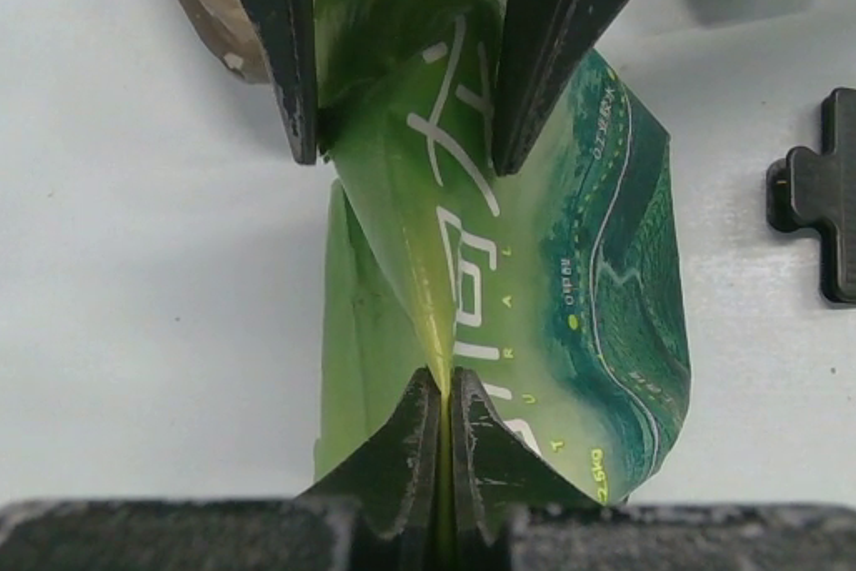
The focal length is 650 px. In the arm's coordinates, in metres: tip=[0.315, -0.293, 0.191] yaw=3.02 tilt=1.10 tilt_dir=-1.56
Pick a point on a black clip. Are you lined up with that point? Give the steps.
Black clip: pixel (823, 192)
Going straight down, the gripper lands at: (445, 370)
Gap right in the picture: about 0.130 m
Gap up in the picture: about 0.089 m
Picture right, in the arm's axes = (cos(yaw), sin(yaw)) = (cos(3.02), sin(3.02)) = (-0.993, 0.121)
Picture up, in the arm's axes = (-sin(yaw), cos(yaw)) = (-0.121, -0.993)
Move = gap right * picture right + gap up * picture up = 0.130 * (-0.993, 0.121) + 0.089 * (-0.121, -0.993) = (-0.140, -0.073) m
Target = tip + move = (0.315, -0.293) + (-0.140, -0.073) = (0.175, -0.366) m
Distance to move = sqrt((-0.140)^2 + (-0.073)^2) = 0.158 m
Lined up (within 0.02 m)? 0.158 >= 0.02, so no
